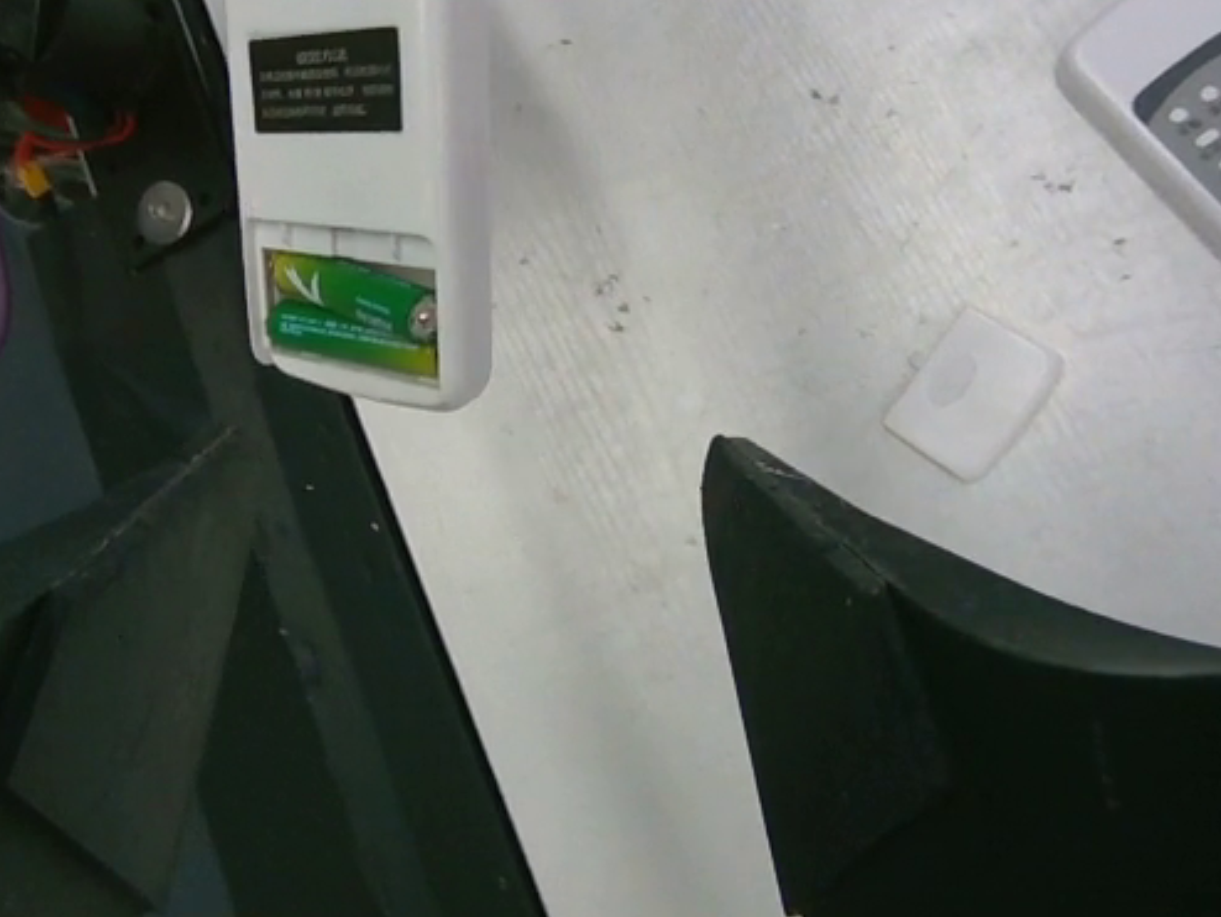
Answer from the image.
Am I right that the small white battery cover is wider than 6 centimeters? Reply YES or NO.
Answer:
NO.
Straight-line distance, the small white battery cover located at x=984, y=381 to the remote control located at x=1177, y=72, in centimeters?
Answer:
10.6 centimeters.
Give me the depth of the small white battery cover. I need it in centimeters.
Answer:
31.0 centimeters.
